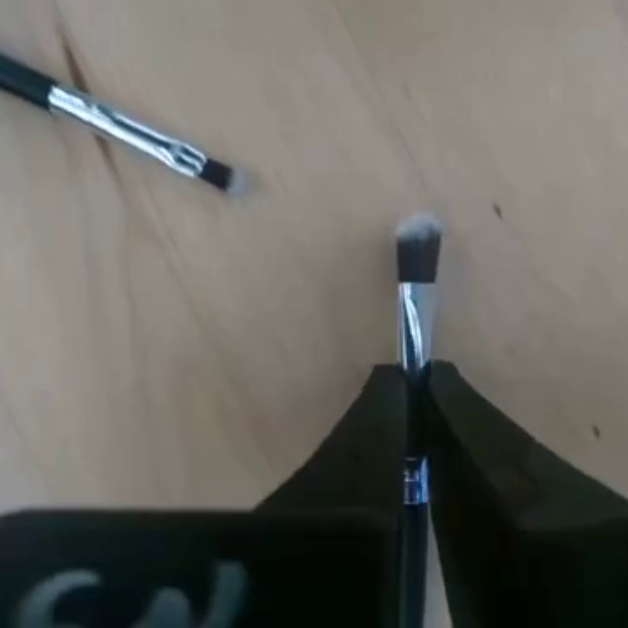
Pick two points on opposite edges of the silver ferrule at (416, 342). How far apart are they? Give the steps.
Real size: about 1.8 cm
Opposite edges: (416, 283), (416, 377)
Size in the image = 377 - 283 = 94 px
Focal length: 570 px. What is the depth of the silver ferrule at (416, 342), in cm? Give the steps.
Distance from the camera = focal length * real size / size in the image = 570 * 1.8 / 94 = 10.9 cm
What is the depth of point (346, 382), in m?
0.11
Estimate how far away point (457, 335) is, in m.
0.11
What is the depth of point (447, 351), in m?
0.11
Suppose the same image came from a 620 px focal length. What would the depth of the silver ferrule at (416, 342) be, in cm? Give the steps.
Distance from the camera = focal length * real size / size in the image = 620 * 1.8 / 94 = 11.9 cm
